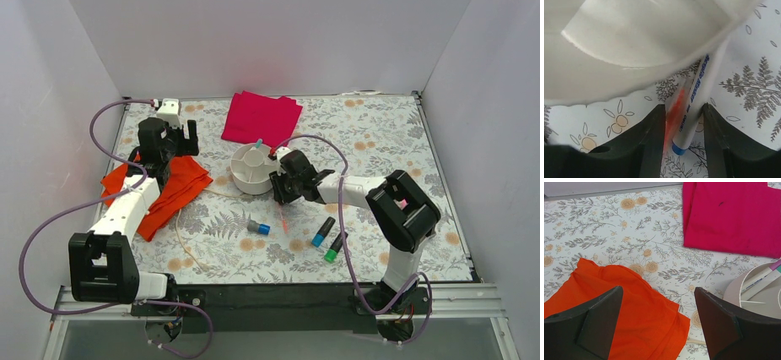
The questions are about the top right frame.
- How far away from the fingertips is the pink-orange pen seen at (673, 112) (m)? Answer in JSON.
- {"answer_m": 0.009}
